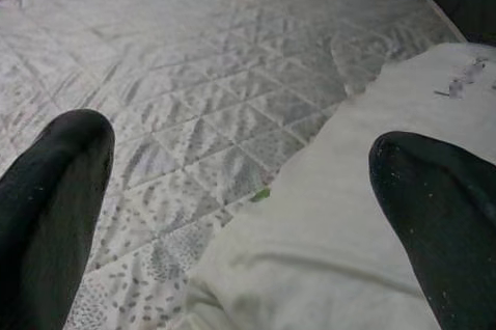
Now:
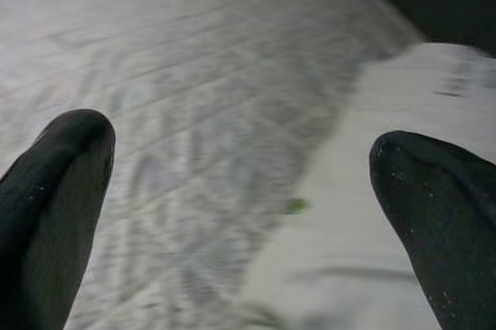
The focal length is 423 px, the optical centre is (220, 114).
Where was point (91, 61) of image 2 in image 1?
[121, 53]
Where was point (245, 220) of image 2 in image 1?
[228, 208]
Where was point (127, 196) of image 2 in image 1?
[122, 176]
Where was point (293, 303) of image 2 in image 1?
[229, 284]
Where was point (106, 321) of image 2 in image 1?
hidden
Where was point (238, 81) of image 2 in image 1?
[256, 76]
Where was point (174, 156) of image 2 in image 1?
[175, 143]
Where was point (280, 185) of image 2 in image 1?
[272, 178]
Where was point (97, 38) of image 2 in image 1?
[131, 32]
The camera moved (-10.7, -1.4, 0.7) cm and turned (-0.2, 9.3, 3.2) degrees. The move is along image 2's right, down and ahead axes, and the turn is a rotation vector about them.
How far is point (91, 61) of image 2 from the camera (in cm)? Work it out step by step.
Match in image 1: (121, 53)
Lens distortion: small
Corrected for the turn = (121, 53) rotated by (0.2, -9.3, -3.2) degrees = (41, 56)
Shift in x = 41 - 91 = -50 px
Pixels from centre = 41 - 220 = -179 px
Depth = (focal length × move right - pixels from centre × move ahead) / shift = (423 × (-10.7) - (-179) × 0.7) / (-50) = (-4526.1 - (-125.3)) / (-50) = -4400.8 / (-50) = 88.0 cm
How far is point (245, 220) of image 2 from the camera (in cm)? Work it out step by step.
Match in image 1: (228, 208)
Lens distortion: small
Corrected for the turn = (228, 208) rotated by (0.2, -9.3, -3.2) degrees = (164, 209)
Shift in x = 164 - 245 = -81 px
Pixels from centre = 164 - 220 = -56 px
Depth = (focal length × move right - pixels from centre × move ahead) / shift = (423 × (-10.7) - (-56) × 0.7) / (-81) = (-4526.1 - (-39.2)) / (-81) = -4486.9 / (-81) = 55.4 cm
